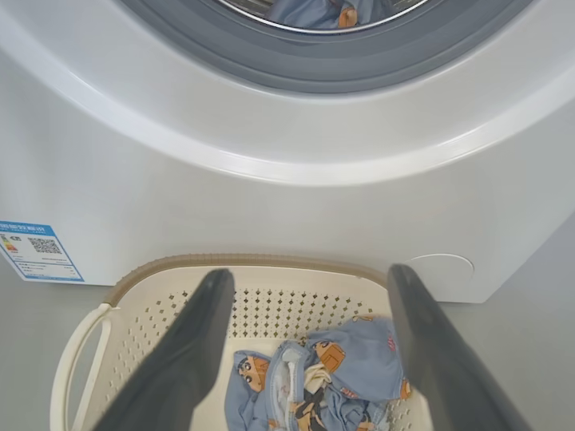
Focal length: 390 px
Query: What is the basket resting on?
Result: It appears to be on a plain grey floor.
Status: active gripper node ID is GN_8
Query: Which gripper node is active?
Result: GN_8
Query: In this picture, how far from the camera is the spot at pixel <533, 144>, in millimeters?
Result: 303 mm
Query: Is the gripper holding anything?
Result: Nothing, its jaws look open and empty.
Query: Tell me which of the spot at pixel <542, 131> and the blue label at <31, 249> sits nearer to the lens.
Result: The spot at pixel <542, 131>
Query: Is the spot at pixel <573, 172> nearer to the point the photo was taken from than the clothes at <313, 400>? Return a boolean.
Result: True
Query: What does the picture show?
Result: A gripper is over a cream basket holding blue patterned fabric, in front of a white front-loading washing machine with similar fabric inside.
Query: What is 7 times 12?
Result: Seven times twelve is 84.
